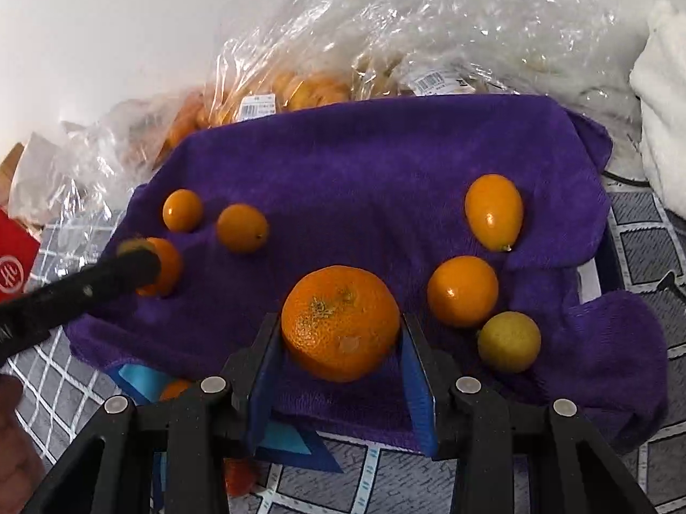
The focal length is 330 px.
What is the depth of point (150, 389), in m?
0.169
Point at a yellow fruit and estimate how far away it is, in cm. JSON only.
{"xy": [509, 338], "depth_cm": 11.2}
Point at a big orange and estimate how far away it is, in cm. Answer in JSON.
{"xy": [341, 314], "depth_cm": 10.3}
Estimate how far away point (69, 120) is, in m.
0.506
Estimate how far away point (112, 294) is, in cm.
11.6
